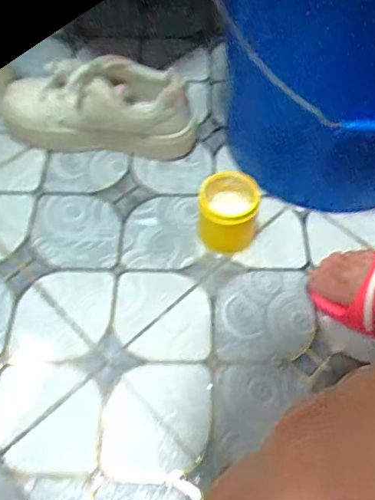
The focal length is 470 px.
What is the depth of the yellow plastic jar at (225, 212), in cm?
52.1
